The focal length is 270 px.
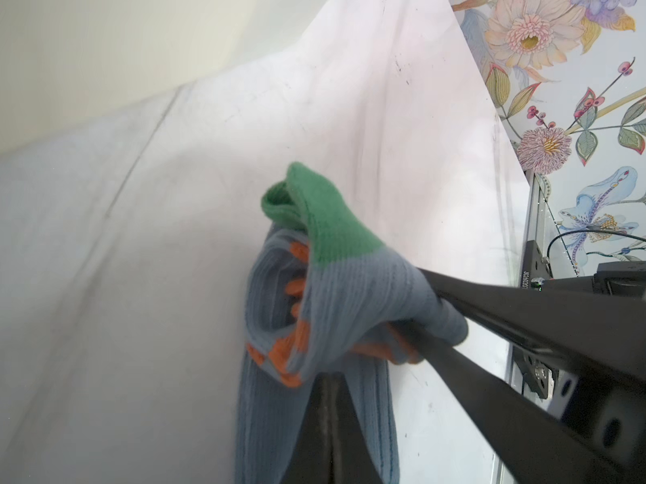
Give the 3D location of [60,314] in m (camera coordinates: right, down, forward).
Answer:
(-0.077, 0.020, 0.082)

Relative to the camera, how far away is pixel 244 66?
14.0 cm

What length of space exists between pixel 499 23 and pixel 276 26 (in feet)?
1.683

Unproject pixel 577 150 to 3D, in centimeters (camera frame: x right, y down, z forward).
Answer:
(46.6, -15.7, 47.9)

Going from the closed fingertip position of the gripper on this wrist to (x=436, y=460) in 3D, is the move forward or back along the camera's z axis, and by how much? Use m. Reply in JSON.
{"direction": "forward", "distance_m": 0.078}

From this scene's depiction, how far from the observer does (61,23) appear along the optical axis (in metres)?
0.059

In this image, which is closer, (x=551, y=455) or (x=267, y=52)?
(x=551, y=455)

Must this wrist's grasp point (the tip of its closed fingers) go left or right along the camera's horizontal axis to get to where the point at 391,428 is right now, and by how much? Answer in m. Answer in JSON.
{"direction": "right", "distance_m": 0.034}

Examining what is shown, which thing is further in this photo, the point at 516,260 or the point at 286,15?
the point at 516,260

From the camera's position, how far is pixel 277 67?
0.155 meters

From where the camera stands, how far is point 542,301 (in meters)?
0.084

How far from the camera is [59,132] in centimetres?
8.9

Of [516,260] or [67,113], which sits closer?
[67,113]

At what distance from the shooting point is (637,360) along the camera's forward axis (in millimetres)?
66

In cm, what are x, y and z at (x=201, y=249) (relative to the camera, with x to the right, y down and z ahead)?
(-4.8, 0.2, 11.0)

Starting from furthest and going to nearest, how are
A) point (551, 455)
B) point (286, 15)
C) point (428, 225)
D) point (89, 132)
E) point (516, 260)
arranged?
1. point (516, 260)
2. point (428, 225)
3. point (286, 15)
4. point (89, 132)
5. point (551, 455)

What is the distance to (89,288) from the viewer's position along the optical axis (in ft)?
0.286

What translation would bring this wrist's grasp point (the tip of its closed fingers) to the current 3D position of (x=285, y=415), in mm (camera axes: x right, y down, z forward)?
(-17, 19, 19)

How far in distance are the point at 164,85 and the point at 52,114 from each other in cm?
3.9

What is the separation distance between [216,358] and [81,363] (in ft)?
0.127

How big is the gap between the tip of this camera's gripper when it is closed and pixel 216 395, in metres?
0.042

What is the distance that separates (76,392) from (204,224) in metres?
0.061

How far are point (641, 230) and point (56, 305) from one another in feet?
2.601

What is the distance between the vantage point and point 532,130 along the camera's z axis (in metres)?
0.499

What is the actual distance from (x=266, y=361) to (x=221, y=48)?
0.119 metres

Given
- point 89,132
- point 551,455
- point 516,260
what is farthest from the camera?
point 516,260

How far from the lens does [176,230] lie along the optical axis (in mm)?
106
